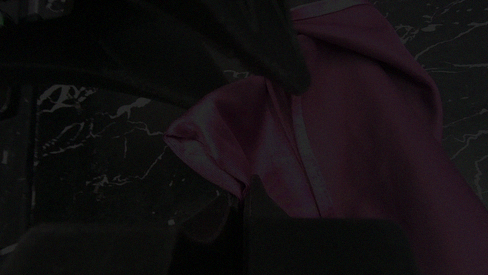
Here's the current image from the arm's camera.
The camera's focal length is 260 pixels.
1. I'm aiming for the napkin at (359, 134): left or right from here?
right
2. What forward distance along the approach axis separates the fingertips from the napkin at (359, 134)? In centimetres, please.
1.7 centimeters
